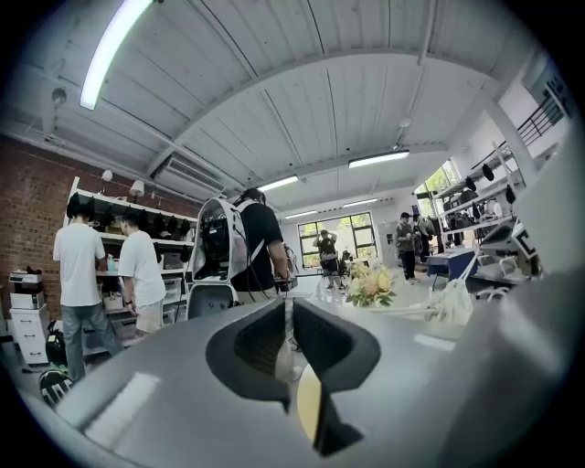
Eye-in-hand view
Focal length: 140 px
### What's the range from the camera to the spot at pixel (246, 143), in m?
That's 2.009 m.

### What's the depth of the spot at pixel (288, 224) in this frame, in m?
I'd say 5.681 m.

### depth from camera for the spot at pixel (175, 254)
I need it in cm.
Close to 175.7 cm.

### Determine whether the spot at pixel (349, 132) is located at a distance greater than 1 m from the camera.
Yep.

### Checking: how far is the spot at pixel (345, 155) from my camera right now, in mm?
Approximately 2569 mm.

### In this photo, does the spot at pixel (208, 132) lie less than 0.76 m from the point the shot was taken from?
Nope.

